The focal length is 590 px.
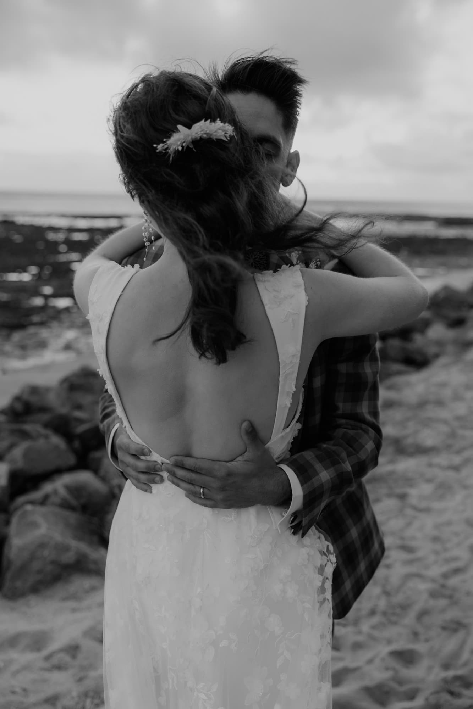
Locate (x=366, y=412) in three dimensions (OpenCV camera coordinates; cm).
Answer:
(41, 18, 188)

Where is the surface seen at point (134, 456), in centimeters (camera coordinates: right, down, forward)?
(-28, 28, 165)

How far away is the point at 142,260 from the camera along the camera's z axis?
205 cm

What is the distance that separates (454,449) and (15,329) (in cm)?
774

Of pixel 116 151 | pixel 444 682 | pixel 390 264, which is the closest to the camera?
pixel 116 151

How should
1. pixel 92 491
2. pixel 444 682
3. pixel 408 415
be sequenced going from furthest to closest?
pixel 408 415 → pixel 92 491 → pixel 444 682

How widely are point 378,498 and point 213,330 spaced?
3888 millimetres

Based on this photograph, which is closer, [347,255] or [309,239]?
[309,239]

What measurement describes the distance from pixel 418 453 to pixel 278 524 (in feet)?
14.2

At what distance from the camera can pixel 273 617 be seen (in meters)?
1.47

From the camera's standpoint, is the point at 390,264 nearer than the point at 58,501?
Yes

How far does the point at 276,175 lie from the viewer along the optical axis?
1559 mm

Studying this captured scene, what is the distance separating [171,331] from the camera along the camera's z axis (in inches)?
53.4

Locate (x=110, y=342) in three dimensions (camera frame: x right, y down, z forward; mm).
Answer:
(-303, -29, 1426)

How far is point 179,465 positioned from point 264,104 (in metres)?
1.26

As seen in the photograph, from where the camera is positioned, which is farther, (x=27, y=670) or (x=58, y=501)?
(x=58, y=501)

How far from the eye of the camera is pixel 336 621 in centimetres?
348

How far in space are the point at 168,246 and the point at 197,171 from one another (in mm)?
194

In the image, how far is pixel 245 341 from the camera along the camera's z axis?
4.48 feet

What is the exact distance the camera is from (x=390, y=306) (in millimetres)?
1539

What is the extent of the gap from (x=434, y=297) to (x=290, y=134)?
405 inches

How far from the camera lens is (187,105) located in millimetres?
1341

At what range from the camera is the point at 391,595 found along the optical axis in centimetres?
364
